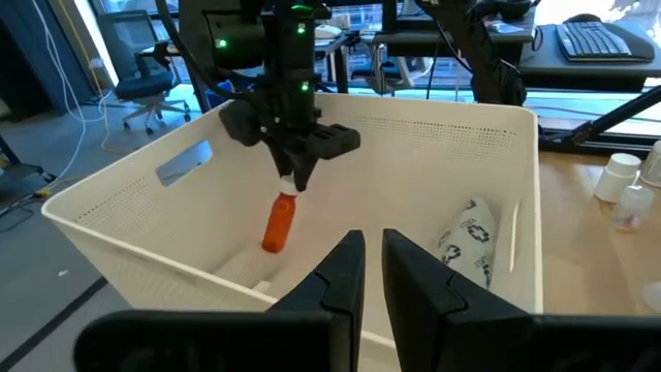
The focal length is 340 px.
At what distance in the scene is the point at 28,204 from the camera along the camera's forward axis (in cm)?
233.4

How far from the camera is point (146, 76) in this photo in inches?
130.07

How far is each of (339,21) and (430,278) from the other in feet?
8.342

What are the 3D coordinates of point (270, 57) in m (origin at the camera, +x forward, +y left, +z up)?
(0.338, 0.064, 0.134)

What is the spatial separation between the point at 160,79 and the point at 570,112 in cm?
340.6

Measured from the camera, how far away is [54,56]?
3.524m

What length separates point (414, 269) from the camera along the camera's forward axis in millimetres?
76

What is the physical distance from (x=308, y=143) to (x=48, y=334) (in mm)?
1731

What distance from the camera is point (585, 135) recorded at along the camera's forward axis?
0.647 metres

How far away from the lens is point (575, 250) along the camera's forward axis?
0.468m

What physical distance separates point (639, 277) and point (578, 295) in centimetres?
9.0

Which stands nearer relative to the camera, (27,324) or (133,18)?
(27,324)

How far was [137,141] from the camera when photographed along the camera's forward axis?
3085 mm

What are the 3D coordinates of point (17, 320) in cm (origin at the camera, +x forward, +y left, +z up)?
(149.8, 143.1, -59.4)

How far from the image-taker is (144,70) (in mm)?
3276

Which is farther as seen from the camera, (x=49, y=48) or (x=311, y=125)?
(x=49, y=48)

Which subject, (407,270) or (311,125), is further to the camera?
(311,125)

